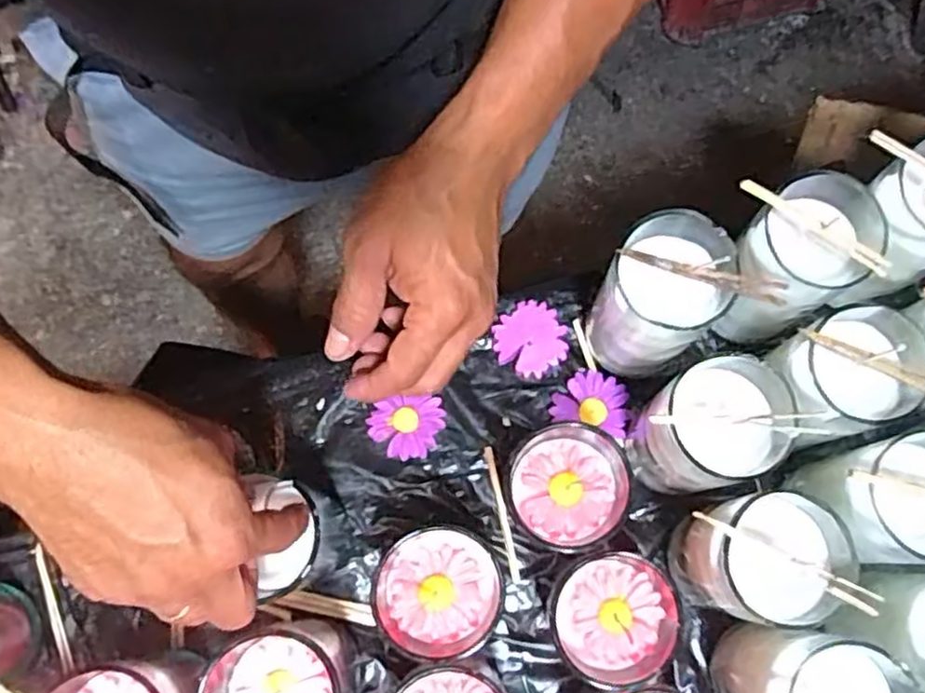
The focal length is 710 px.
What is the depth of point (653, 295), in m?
0.40
